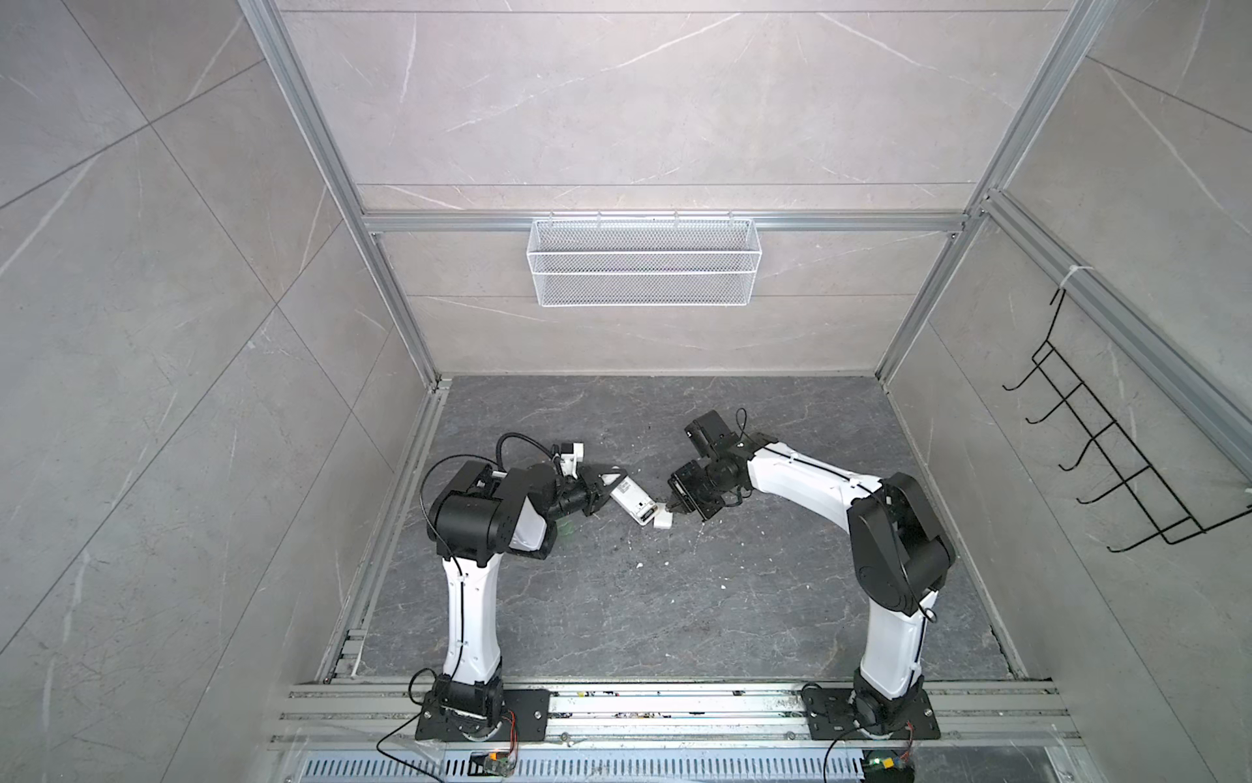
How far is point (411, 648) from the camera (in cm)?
82.0
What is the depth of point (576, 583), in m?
0.890
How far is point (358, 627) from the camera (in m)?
0.861
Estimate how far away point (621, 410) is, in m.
1.161
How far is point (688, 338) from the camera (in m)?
1.178
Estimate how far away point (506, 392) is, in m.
1.200
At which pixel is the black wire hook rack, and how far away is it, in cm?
(1086, 410), 73.0 cm
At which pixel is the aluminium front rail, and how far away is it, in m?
(979, 713), 0.766 m
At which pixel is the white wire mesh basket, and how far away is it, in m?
(565, 270), 0.955 m
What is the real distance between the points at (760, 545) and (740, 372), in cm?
49.6
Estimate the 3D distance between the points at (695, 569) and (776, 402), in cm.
48.8
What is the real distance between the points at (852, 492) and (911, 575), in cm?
10.2
